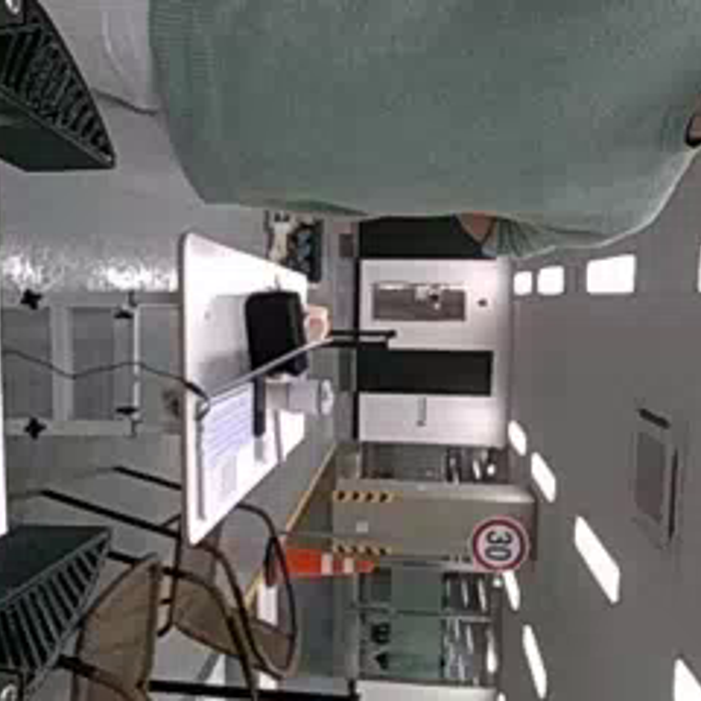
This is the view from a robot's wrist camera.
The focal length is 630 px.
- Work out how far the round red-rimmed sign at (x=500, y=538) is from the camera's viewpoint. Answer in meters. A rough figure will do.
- 4.87 m
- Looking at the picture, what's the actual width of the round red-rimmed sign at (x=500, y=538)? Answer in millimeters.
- 435 mm
